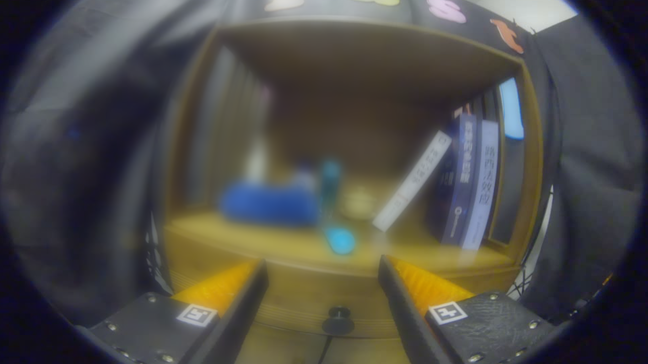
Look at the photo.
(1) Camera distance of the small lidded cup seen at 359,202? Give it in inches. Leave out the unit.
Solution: 18.7
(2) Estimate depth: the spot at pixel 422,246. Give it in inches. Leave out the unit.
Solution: 13.0
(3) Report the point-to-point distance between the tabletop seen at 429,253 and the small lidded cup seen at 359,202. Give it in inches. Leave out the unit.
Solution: 8.4
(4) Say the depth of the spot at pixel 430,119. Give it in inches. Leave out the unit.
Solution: 21.9
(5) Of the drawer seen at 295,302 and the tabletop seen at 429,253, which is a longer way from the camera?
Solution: tabletop
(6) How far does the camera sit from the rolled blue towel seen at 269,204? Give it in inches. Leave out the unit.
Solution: 13.8
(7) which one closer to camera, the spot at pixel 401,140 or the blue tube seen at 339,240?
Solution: blue tube seen at 339,240
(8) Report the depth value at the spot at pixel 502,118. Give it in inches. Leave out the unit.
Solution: 12.2
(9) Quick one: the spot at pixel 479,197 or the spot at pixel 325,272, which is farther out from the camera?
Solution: spot at pixel 479,197
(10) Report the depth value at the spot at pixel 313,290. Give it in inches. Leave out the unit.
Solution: 9.2
